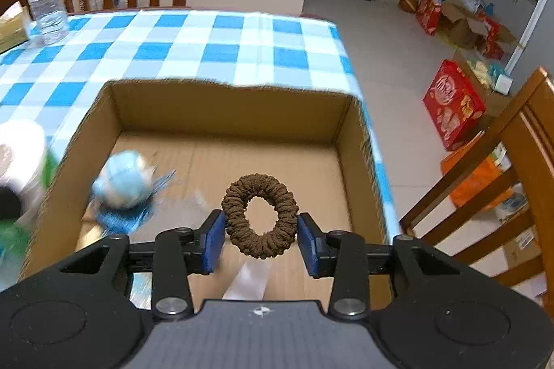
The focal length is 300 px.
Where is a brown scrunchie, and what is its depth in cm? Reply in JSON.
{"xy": [272, 242], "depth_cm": 15.3}
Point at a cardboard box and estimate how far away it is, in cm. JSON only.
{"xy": [214, 133], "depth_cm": 31.4}
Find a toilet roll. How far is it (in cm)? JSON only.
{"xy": [9, 155], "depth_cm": 17.3}
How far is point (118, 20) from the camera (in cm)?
50.6
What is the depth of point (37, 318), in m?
0.043
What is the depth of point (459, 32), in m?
2.204
